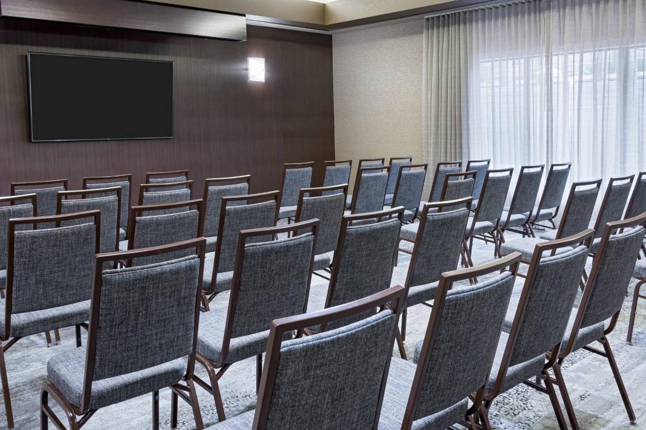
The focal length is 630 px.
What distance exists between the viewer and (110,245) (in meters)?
4.36

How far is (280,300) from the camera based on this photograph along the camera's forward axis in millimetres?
2618

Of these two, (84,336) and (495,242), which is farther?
(495,242)

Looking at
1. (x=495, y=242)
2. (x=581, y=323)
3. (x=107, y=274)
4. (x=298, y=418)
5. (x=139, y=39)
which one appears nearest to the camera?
(x=298, y=418)

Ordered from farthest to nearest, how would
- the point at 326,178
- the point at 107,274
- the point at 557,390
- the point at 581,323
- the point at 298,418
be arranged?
the point at 326,178
the point at 557,390
the point at 581,323
the point at 107,274
the point at 298,418

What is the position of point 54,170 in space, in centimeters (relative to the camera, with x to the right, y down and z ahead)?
(-326, -54, 791)

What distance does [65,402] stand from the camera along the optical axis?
7.43ft

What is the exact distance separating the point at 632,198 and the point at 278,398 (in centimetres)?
426

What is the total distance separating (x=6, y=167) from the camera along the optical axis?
762 centimetres

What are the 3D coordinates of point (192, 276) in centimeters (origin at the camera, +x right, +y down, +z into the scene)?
(-46, 22, 225)

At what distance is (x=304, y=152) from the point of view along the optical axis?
1060cm

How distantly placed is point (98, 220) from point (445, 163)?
4067mm

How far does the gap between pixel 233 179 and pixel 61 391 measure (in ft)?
9.75

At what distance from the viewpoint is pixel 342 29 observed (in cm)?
1025

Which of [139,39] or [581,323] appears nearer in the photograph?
[581,323]

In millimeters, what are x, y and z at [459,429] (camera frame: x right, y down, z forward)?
(631, 994, 2847)

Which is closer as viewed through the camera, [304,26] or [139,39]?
[139,39]

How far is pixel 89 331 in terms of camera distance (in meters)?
2.07

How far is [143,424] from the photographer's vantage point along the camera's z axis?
291cm

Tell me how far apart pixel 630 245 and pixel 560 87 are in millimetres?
5688

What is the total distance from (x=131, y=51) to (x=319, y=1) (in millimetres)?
3215

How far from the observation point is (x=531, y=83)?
799 centimetres

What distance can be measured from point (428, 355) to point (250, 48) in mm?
8661
